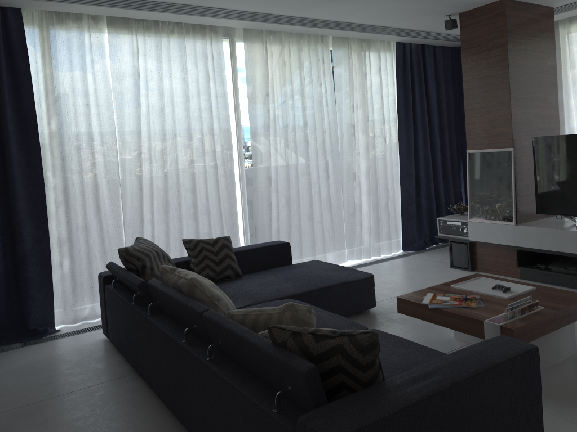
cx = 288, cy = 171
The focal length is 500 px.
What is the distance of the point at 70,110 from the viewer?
4.12 meters

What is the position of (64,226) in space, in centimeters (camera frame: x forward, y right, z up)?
(406, -183, -45)

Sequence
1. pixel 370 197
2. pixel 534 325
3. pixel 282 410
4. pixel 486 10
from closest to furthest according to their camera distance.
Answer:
pixel 282 410, pixel 534 325, pixel 486 10, pixel 370 197

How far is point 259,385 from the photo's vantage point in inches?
72.2

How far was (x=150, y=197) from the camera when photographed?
14.6 feet

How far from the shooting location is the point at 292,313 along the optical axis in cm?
210

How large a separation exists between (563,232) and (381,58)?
287cm

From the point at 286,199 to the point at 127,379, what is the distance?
101 inches

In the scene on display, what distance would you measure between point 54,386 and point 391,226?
13.4ft

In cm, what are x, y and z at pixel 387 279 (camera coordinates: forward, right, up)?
(485, 97, -106)

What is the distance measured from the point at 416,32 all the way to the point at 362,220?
220 cm

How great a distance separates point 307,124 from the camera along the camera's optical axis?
17.3 feet

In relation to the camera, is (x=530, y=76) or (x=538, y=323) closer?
(x=538, y=323)

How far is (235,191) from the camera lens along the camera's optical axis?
4.92m

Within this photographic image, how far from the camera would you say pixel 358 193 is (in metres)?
5.71

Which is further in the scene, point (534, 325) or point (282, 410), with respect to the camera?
point (534, 325)

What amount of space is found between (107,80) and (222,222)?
5.42ft

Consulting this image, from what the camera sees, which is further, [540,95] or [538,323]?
[540,95]

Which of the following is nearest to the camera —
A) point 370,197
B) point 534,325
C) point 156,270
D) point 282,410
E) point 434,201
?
point 282,410

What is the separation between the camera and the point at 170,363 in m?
2.44

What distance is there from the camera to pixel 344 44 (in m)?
5.64

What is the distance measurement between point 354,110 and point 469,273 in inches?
83.0

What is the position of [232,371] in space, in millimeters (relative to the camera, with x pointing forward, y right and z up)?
(1966, -221, -791)
